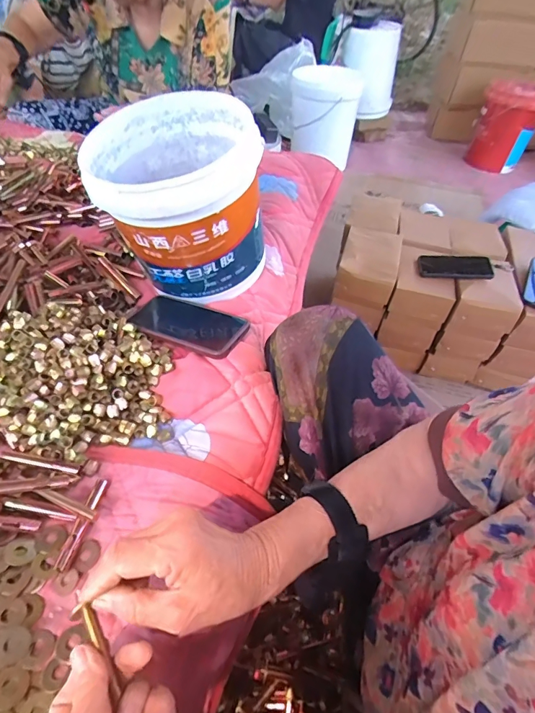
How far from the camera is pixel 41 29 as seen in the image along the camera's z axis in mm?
1091

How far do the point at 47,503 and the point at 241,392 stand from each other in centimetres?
21.7

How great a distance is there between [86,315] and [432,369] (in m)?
0.942

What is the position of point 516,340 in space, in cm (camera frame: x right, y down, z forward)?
(60.5, -3.9, 99.1)

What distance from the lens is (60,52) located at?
176.8cm

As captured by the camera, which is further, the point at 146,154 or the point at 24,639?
the point at 146,154

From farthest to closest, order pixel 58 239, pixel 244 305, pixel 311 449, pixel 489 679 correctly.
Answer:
pixel 58 239 → pixel 244 305 → pixel 311 449 → pixel 489 679

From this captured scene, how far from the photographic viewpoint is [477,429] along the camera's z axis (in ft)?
0.997

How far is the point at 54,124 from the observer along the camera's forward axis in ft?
3.754

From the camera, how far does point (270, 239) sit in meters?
0.691

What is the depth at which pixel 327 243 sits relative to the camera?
5.001 ft

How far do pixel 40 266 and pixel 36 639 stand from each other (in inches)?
17.38

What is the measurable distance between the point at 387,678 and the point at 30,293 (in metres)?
0.566

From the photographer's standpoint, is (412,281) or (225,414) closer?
(225,414)

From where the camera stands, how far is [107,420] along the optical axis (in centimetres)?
44.3

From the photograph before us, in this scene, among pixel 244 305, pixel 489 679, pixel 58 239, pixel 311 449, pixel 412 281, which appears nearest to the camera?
pixel 489 679

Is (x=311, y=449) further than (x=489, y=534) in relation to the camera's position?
Yes

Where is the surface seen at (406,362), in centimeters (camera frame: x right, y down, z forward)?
(39.8, 1.8, 116.9)

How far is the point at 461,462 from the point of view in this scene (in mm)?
311

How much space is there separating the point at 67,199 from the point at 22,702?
71.2 cm

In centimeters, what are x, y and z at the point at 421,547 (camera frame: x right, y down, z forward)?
(14.9, 18.5, 39.5)

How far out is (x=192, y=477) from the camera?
0.403m

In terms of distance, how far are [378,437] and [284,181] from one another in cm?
61.0
